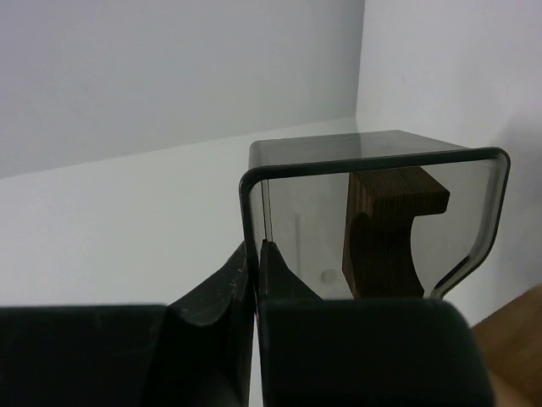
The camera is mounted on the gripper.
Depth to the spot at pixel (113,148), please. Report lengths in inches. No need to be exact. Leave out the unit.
29
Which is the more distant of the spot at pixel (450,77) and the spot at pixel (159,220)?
spot at pixel (159,220)
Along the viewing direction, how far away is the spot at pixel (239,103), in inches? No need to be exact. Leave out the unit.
28
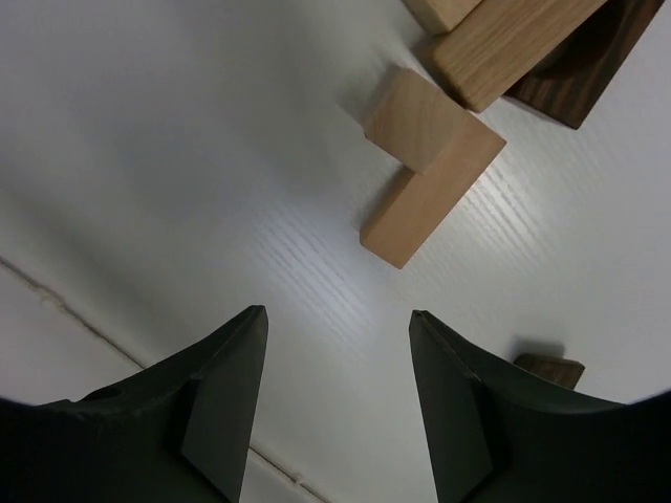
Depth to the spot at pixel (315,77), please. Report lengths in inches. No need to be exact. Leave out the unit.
7
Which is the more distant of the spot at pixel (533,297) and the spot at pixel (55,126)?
spot at pixel (533,297)
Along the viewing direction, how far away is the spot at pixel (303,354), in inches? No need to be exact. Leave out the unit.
9
